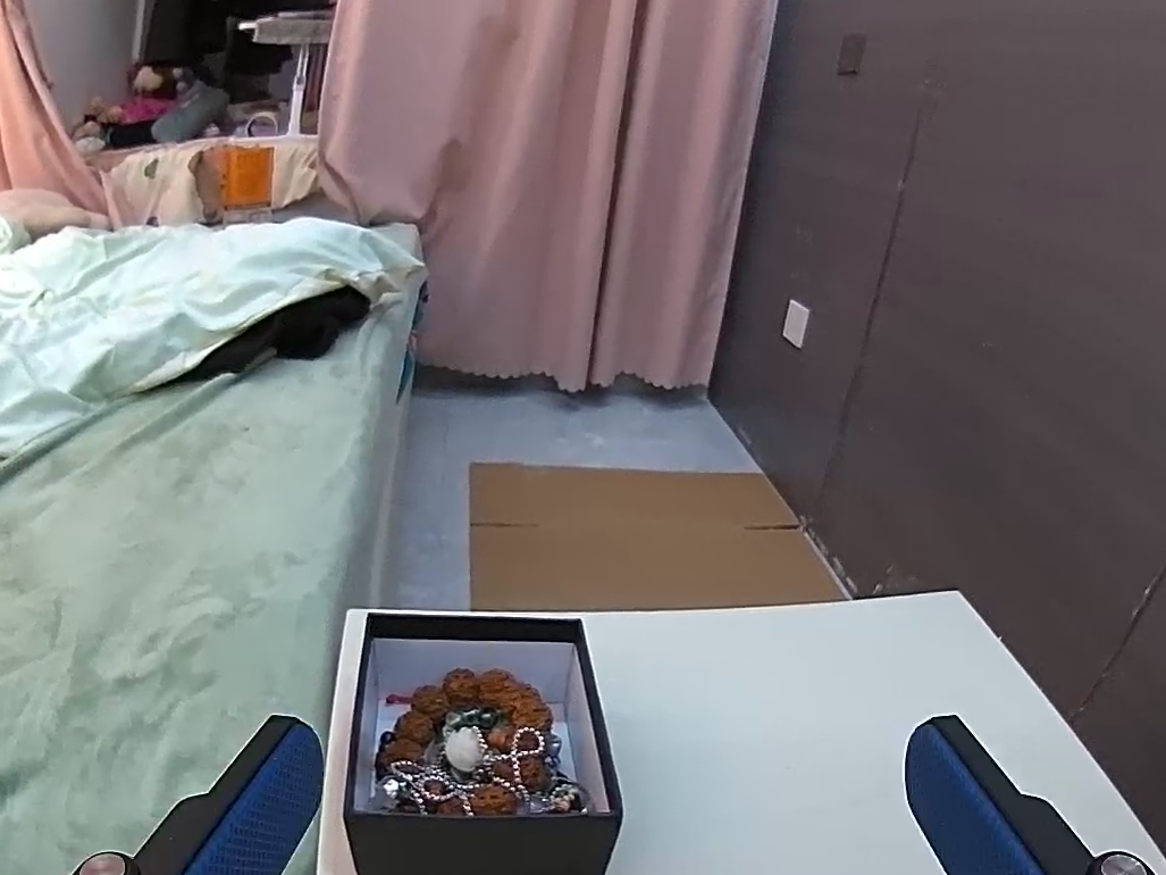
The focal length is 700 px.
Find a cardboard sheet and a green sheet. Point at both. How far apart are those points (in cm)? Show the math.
Cardboard sheet: at (556, 539), depth ≈ 128.3 cm
Green sheet: at (33, 651), depth ≈ 30.5 cm
Difference in the image plane ≈ 24.8 cm
Depth difference = 128.3 − 30.5 = 97.8 cm
Total distance = √(difference in the image plane² + depth difference²) = √(24.8² + 97.8²) = 100.9 cm
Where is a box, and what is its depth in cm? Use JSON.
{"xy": [399, 851], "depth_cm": 23.5}
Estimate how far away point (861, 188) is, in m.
1.18
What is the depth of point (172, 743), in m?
0.29
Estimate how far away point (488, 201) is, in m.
1.49
